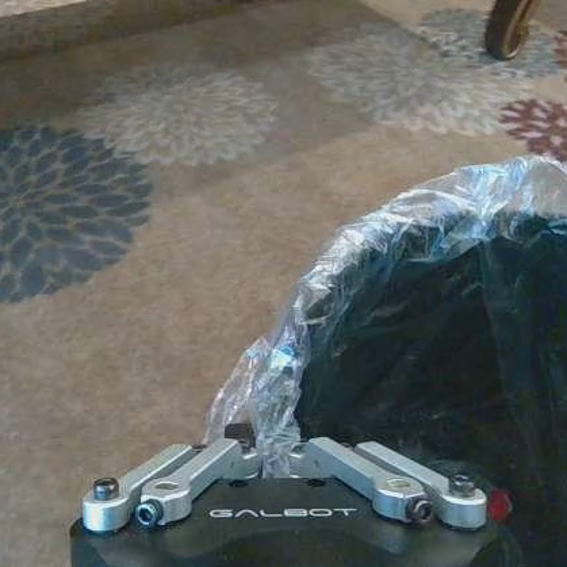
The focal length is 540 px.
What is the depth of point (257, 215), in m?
0.766
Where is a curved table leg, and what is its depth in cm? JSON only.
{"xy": [508, 29], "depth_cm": 107.7}
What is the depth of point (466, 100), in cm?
101.5
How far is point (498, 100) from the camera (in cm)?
102.3
